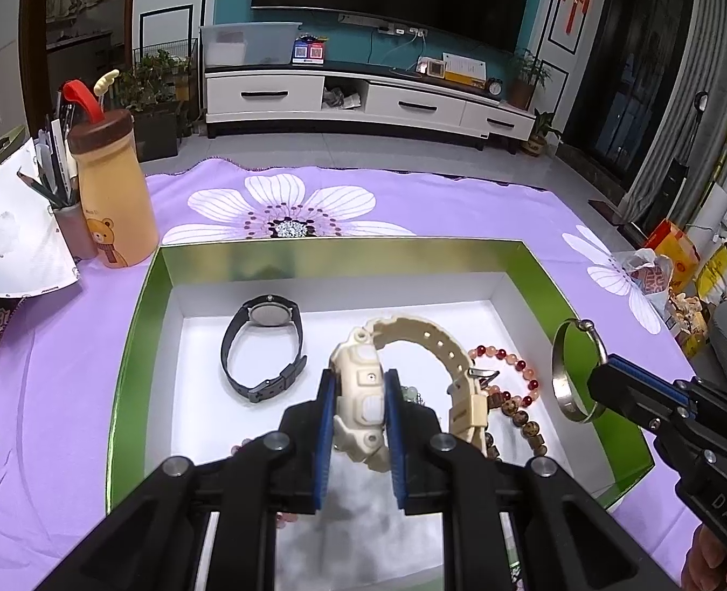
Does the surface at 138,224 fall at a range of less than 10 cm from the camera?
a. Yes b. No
b
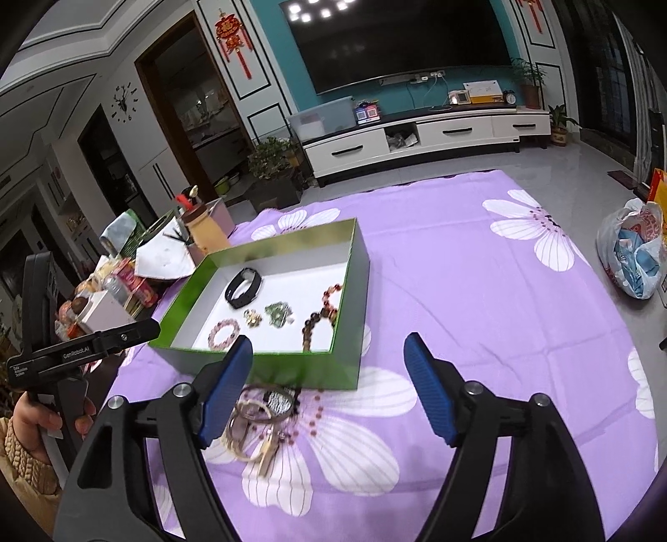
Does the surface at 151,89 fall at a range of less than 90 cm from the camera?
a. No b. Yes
a
